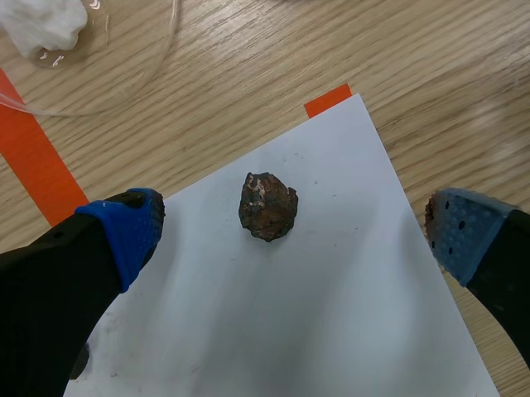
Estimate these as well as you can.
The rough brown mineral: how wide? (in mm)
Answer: 22
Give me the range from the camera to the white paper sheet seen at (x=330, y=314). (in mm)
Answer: 146
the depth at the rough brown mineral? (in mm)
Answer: 116
